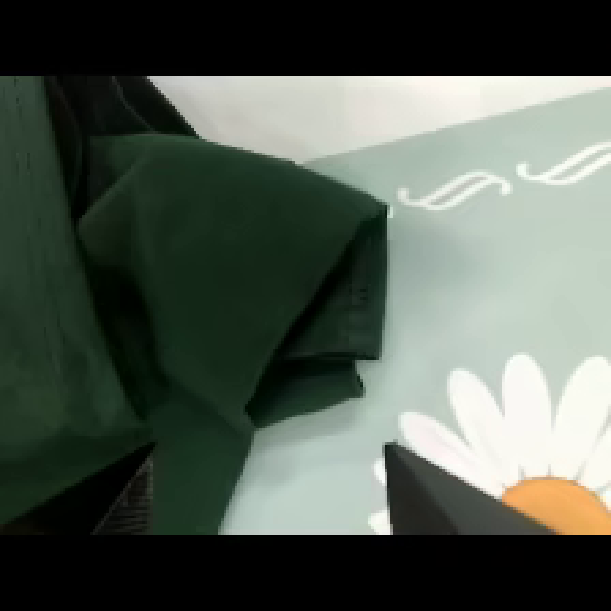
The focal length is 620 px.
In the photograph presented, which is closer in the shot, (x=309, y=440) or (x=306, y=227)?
(x=306, y=227)

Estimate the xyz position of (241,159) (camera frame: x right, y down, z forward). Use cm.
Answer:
(-0.7, -5.3, 18.4)

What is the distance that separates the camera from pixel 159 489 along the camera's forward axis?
236 mm

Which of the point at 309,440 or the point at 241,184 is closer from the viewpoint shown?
the point at 241,184

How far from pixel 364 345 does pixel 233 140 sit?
8.5 centimetres

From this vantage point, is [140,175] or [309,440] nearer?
[140,175]

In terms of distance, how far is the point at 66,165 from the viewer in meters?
0.200

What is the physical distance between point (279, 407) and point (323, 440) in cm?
3.1

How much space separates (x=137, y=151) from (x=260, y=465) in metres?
0.122

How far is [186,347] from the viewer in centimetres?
19.3

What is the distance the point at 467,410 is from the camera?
0.210 m

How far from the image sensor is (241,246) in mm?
182

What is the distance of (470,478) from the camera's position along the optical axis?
215mm

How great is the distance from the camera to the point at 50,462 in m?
0.241

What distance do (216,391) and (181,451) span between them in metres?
0.046

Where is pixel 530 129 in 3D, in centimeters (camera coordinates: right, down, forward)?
(7.8, -6.3, 18.6)

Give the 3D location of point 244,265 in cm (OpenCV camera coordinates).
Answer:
(-0.6, -2.2, 18.3)

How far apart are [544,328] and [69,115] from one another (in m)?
0.168

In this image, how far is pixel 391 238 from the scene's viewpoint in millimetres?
205

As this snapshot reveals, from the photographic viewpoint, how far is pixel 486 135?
0.190 metres

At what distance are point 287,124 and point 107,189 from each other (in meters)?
0.063
